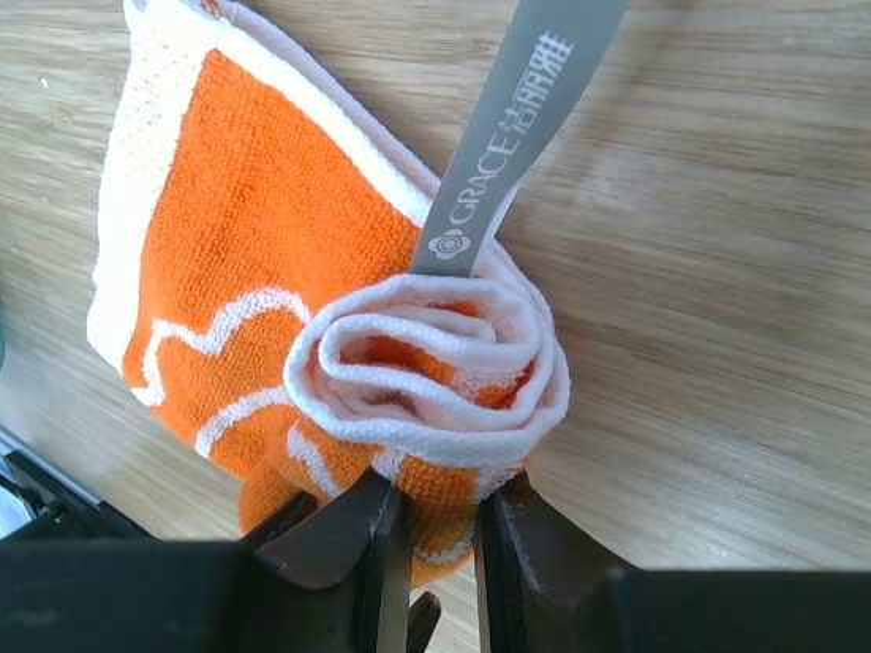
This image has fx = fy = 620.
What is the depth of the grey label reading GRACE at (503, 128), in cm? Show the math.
Physical size ≈ 1.3 cm
Edge pixels: (473, 113), (544, 148)
Size in the image = √((544 - 473)² + (148 - 113)²) = 79 px
Distance = focal length × physical size / size in the image = 620 × 1.3 / 79 = 10.2 cm
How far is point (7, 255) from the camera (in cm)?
29.6
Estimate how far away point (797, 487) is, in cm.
11.9
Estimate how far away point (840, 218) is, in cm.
9.3
